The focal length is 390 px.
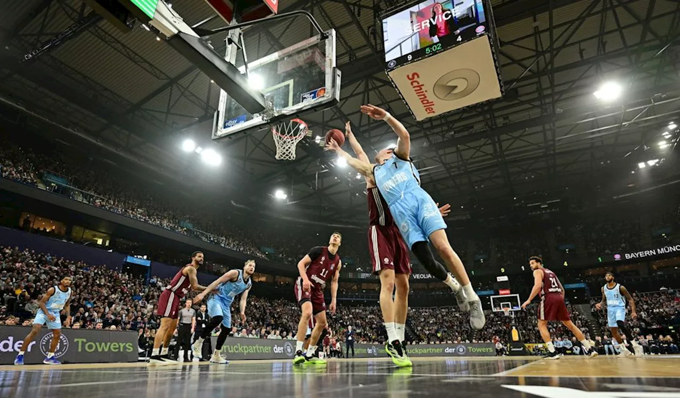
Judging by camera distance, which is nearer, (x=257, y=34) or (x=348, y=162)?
(x=348, y=162)

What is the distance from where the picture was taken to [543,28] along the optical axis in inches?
500

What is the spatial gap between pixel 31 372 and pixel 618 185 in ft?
108

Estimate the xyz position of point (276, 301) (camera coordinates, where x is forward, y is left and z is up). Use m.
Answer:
(27.64, 4.55, -7.36)

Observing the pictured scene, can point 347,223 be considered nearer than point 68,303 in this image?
No

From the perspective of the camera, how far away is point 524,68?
46.4 ft

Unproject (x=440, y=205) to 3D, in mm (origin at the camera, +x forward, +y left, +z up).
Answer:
(29250, -7630, -463)

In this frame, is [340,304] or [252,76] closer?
[252,76]

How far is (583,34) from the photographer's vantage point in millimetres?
13102

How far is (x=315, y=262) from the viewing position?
6141 mm

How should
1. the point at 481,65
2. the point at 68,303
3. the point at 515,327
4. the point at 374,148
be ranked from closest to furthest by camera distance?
the point at 481,65 → the point at 68,303 → the point at 374,148 → the point at 515,327

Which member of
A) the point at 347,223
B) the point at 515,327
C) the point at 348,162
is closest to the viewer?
the point at 348,162

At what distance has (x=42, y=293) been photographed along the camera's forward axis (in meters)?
12.8

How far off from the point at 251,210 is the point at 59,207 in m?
10.7

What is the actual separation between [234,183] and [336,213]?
33.3 ft

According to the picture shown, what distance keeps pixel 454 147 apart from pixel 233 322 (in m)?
14.1

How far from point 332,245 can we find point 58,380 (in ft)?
12.8

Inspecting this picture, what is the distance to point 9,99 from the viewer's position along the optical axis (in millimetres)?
14344

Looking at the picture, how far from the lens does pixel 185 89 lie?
590 inches

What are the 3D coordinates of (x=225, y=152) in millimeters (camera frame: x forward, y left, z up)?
(19453, 5771, 2370)

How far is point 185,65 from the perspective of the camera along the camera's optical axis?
44.9 ft

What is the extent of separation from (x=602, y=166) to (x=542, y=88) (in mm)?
11964

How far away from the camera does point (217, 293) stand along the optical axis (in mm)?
7188
